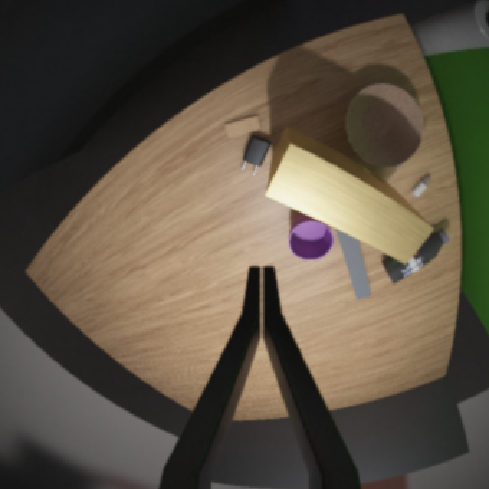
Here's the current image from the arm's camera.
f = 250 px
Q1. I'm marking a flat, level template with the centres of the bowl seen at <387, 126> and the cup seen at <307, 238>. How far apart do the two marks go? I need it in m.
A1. 0.210

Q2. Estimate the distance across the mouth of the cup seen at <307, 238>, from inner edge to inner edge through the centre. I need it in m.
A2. 0.070

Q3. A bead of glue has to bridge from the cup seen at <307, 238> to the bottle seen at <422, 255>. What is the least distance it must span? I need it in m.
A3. 0.122

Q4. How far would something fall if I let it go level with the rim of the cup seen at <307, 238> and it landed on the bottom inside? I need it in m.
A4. 0.044

